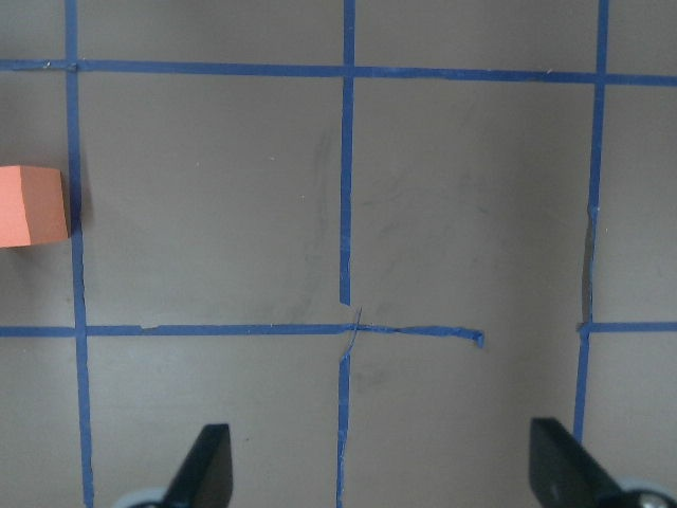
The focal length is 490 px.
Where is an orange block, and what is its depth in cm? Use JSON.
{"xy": [32, 193], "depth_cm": 39.2}
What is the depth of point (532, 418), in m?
0.49
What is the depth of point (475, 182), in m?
0.46
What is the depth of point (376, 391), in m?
0.48
